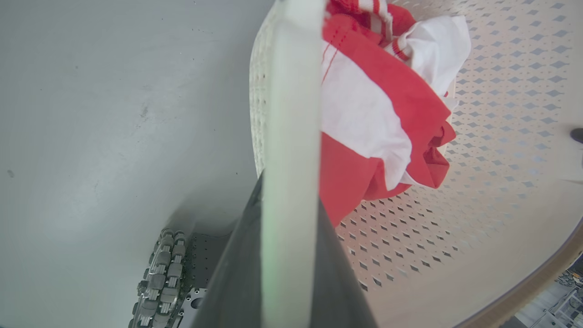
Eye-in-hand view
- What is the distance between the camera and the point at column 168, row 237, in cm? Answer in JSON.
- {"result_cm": 36.8}
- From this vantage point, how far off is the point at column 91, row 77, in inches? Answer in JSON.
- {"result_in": 13.8}
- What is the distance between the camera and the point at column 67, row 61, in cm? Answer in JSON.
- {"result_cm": 33.8}
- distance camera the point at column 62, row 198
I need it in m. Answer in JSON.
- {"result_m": 0.390}
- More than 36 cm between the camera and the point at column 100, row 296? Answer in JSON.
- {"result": true}
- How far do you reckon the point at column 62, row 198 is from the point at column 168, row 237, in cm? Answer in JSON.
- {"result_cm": 22.2}
